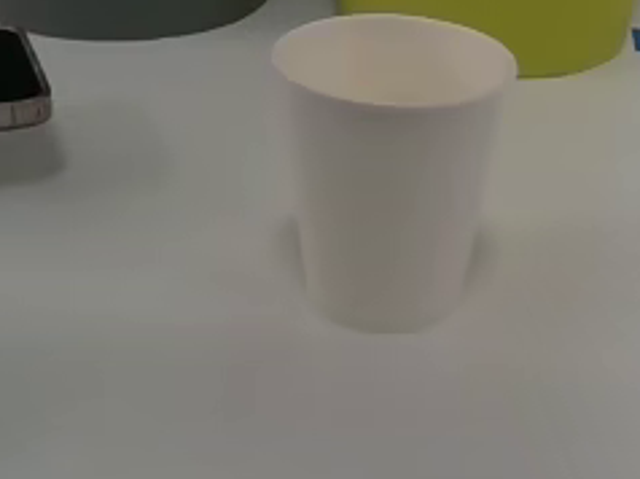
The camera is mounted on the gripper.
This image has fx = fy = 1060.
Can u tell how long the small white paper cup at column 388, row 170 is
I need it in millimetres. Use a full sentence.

At its longest, the small white paper cup at column 388, row 170 measures roughly 101 millimetres.

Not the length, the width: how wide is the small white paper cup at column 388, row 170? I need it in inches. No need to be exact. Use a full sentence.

To grasp the small white paper cup at column 388, row 170, the gripper must open about 2 inches.

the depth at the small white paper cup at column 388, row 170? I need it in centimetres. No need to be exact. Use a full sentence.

The small white paper cup at column 388, row 170 appears at a camera distance of 29 centimetres.

